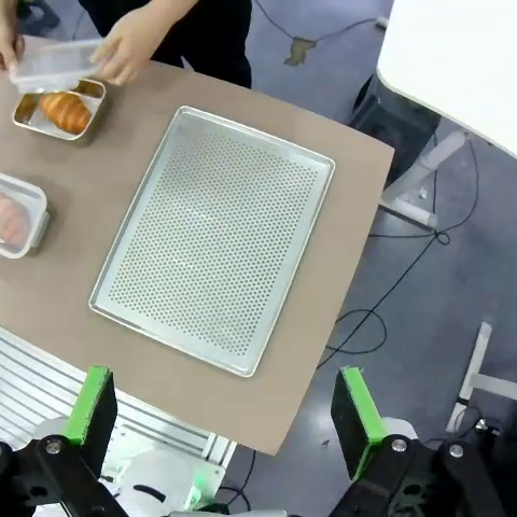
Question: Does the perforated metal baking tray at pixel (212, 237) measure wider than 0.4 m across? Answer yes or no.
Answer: No

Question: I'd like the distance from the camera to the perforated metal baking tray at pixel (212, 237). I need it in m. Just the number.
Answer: 0.663

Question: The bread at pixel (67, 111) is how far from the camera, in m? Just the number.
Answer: 0.662

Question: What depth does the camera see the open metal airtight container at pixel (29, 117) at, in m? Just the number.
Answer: 0.706

